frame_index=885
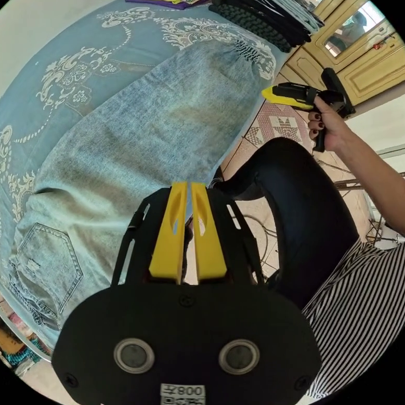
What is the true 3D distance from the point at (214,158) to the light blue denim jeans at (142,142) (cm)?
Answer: 15.1cm
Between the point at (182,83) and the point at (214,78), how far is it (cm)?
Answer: 9.5cm
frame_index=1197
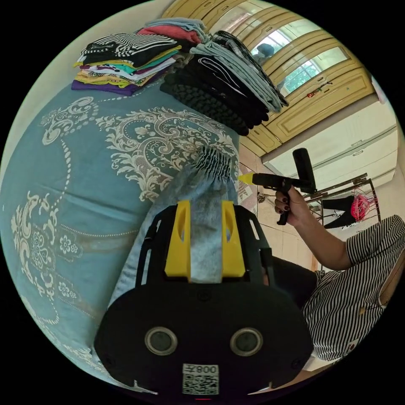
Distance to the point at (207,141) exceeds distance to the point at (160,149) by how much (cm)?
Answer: 8.1cm
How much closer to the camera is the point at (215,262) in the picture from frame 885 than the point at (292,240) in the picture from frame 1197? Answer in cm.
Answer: 157.5cm
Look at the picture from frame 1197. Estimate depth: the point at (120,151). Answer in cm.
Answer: 23.4cm
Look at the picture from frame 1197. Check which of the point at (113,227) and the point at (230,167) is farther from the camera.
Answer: the point at (230,167)
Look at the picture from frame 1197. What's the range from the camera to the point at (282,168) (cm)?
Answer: 158.9cm
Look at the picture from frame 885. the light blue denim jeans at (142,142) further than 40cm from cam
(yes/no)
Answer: no
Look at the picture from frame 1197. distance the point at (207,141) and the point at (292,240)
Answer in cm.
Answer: 211.2cm
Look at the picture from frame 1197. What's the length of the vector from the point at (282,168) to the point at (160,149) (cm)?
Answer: 192.7cm
